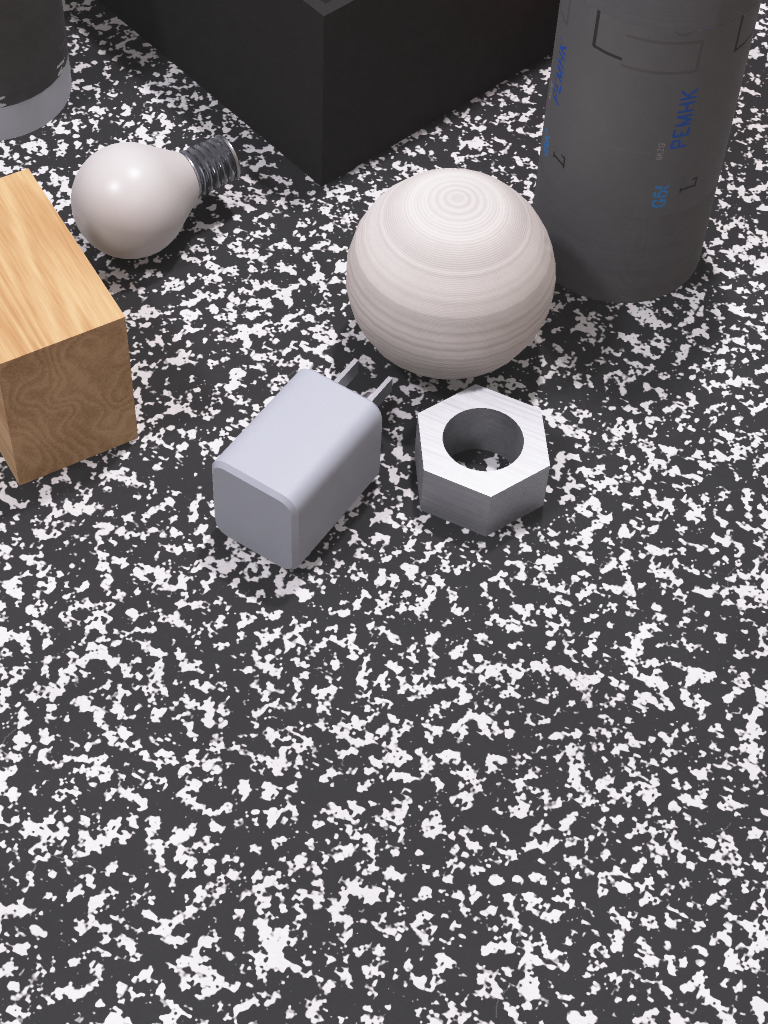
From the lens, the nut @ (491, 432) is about 23.6 inches away.
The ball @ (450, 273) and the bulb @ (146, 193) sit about 4.5 inches from each other.
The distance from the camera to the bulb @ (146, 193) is 24.6 inches.
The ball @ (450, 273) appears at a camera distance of 22.6 inches.
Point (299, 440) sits 22.1 inches from the camera.
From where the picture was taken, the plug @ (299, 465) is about 21.9 inches away.
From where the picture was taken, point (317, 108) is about 25.6 inches away.
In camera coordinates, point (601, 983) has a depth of 19.7 inches.
